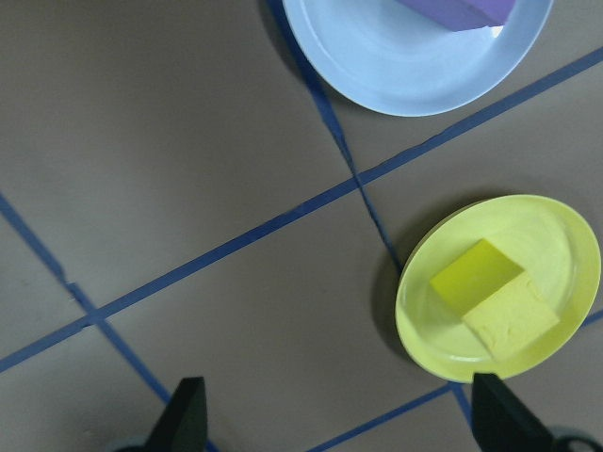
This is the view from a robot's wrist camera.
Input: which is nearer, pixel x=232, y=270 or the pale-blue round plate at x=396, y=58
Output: pale-blue round plate at x=396, y=58
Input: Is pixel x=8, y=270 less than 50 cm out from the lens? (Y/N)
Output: Y
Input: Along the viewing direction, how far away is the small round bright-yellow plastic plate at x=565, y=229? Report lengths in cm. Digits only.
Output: 37.5
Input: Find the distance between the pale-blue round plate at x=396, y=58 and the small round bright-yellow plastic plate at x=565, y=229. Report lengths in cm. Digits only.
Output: 21.2
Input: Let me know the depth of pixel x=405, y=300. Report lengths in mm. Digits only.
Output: 378
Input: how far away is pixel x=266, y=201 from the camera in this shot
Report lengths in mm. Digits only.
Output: 342
